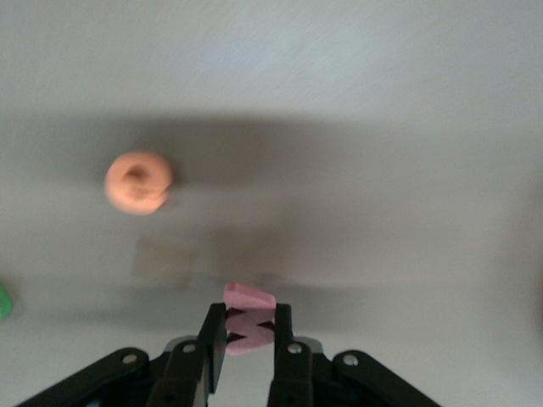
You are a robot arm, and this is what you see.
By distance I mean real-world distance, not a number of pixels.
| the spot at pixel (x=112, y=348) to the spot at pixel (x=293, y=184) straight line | 13.7 centimetres |
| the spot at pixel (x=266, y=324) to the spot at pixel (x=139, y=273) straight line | 7.1 centimetres |
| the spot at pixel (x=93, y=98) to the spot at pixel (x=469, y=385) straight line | 25.6 centimetres |
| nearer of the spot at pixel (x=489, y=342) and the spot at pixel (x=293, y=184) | The spot at pixel (x=293, y=184) |
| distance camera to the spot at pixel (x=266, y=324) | 15.4 centimetres |
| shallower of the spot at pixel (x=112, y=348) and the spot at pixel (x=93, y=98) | The spot at pixel (x=93, y=98) |
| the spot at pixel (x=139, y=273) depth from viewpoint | 16.9 centimetres |
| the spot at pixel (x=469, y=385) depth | 19.5 centimetres |
